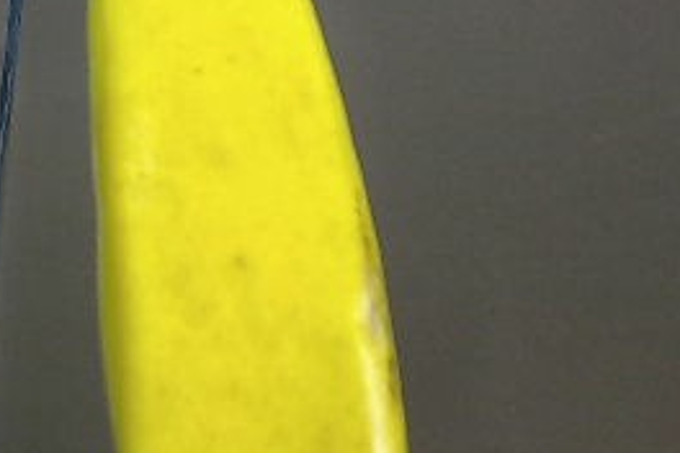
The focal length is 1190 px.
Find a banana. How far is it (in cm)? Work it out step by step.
Pixel: (248, 338)
Endpoints: (102, 292), (379, 263)
Span in the image = √((379 − 102)² + (292 − 263)²) = 279 px
Physical span ≈ 3.2 cm
Distance from the camera = focal length × physical span ÷ span in the image = 1190 × 3.2 ÷ 279 = 13.6 cm
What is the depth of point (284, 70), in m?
0.15
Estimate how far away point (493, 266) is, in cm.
43.6
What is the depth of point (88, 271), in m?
0.57
